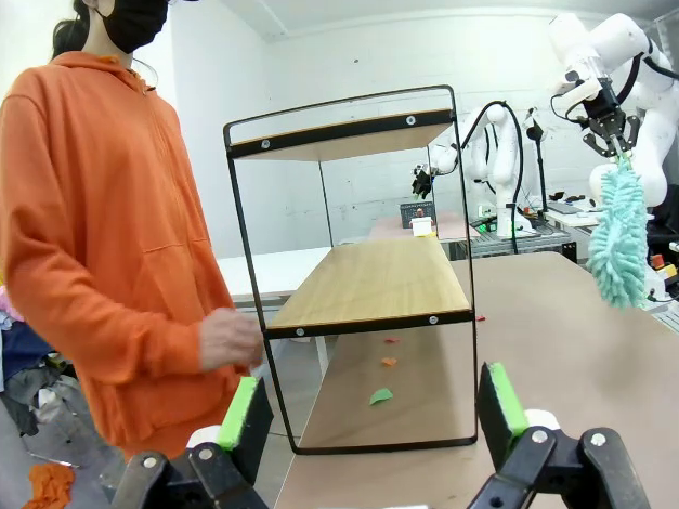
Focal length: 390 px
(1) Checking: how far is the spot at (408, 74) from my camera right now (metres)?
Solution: 3.360
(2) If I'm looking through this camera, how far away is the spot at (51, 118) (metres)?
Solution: 0.371
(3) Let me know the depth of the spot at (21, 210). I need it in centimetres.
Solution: 33.4
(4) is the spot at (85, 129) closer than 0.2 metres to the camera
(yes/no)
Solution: no
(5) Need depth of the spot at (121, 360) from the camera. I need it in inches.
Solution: 15.6
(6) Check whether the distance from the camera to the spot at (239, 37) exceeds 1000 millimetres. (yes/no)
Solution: yes
